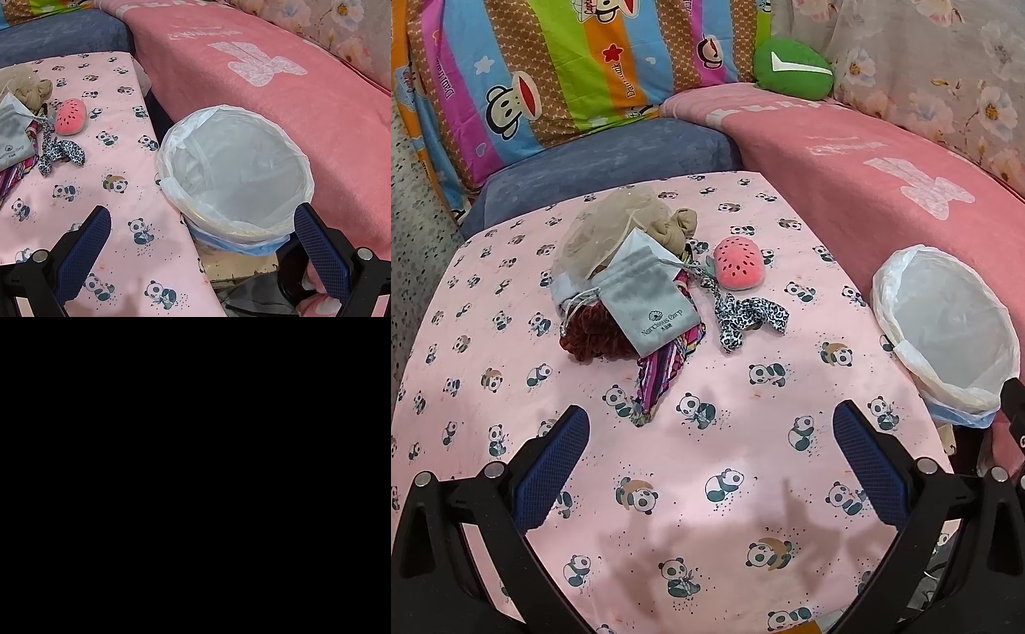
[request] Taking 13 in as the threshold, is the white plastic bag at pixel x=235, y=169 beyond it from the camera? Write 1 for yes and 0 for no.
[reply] 1
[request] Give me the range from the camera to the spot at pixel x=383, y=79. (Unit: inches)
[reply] Roughly 25.4 in.
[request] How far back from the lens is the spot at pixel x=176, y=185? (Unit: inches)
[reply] Roughly 11.6 in.
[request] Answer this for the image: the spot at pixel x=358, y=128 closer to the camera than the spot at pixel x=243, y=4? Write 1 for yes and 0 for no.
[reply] 1
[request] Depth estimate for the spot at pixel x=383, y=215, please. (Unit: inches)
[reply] Roughly 11.7 in.
